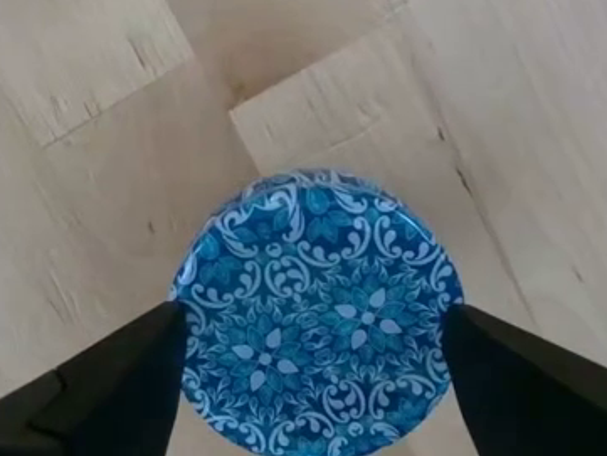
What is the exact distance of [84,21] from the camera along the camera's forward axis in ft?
0.419

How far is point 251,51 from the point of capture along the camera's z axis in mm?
131

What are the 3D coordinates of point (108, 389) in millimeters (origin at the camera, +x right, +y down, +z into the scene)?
(-25, 20, 67)

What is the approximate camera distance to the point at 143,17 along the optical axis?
0.128 metres

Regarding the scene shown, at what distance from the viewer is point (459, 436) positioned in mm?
159

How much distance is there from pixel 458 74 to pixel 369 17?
2.6cm

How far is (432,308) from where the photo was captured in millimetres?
107

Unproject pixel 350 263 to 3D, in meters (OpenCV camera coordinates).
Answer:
(0.009, 0.007, 0.104)

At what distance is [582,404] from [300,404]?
5.6 cm

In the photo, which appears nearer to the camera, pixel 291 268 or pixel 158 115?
pixel 291 268

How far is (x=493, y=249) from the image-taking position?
5.75 inches

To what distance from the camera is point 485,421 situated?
0.092 meters

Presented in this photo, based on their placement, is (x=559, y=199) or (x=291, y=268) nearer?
(x=291, y=268)

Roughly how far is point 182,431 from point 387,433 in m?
0.070

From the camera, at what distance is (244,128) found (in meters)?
0.136

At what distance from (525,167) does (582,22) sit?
0.036 meters

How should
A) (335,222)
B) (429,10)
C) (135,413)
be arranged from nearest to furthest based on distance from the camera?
(135,413), (335,222), (429,10)
